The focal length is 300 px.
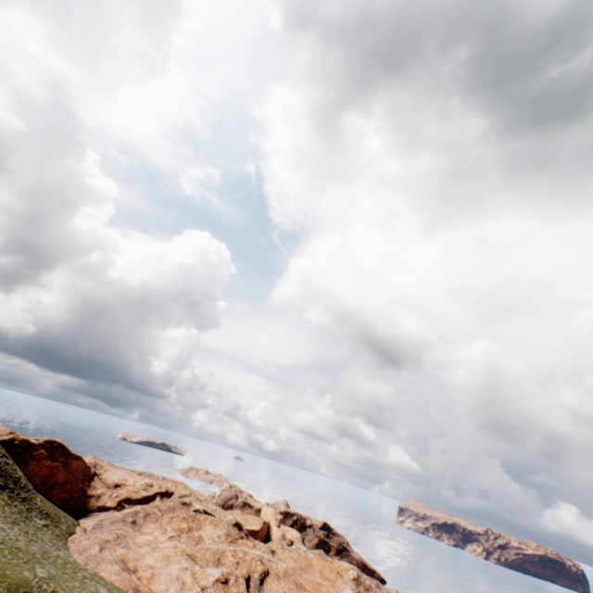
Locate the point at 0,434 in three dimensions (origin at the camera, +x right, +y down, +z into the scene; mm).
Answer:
(-42714, 19853, 42781)

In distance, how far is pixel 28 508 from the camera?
32.9 m

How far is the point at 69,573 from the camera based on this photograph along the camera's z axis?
24.1 metres

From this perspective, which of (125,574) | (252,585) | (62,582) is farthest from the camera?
(252,585)

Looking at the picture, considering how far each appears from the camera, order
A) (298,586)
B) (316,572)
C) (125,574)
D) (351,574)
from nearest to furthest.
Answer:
(125,574) < (298,586) < (316,572) < (351,574)

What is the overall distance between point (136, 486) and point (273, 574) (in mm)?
42076

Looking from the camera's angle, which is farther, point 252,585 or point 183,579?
point 252,585

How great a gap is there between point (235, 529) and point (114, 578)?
3187 cm

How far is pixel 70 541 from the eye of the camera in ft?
106

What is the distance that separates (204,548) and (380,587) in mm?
39560

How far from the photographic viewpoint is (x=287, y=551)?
5544 centimetres

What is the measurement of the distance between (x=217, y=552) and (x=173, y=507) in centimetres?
2025

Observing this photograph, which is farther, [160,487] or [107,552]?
[160,487]

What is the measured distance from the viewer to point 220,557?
38.3 metres

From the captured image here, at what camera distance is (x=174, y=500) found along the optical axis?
197ft

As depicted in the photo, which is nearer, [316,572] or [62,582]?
[62,582]

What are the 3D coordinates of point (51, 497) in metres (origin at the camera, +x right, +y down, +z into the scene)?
(-38.10, 31.19, 46.09)

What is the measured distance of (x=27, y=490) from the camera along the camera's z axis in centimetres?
3488

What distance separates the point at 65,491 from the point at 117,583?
3063cm

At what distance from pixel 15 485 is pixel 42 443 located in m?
15.4

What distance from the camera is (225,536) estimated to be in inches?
2035

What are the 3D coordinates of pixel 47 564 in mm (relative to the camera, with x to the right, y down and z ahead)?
(-19915, 21472, 23734)

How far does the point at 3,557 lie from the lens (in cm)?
2073
